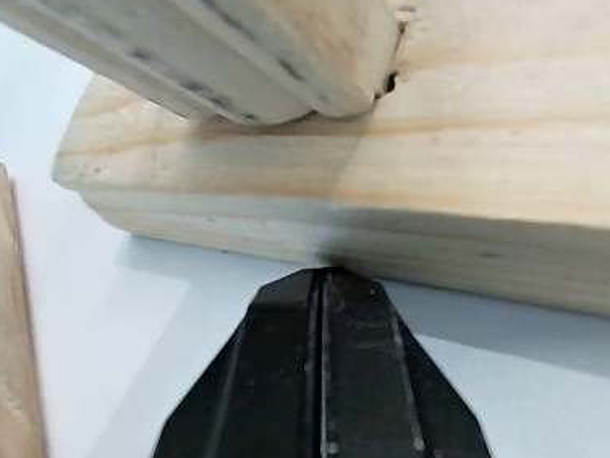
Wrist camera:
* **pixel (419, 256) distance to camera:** 72 mm
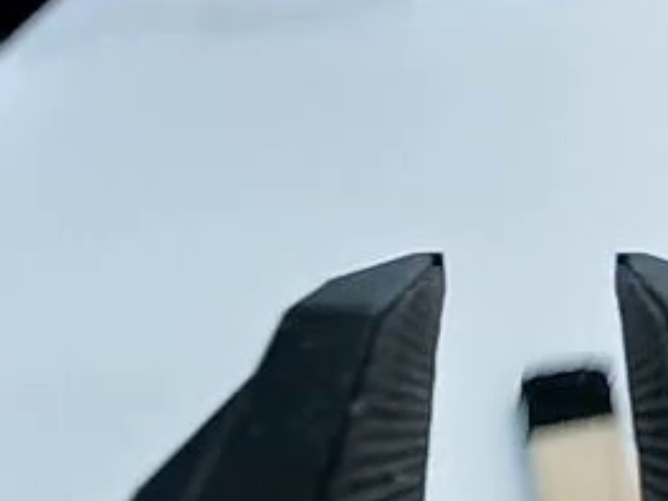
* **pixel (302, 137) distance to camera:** 354 mm
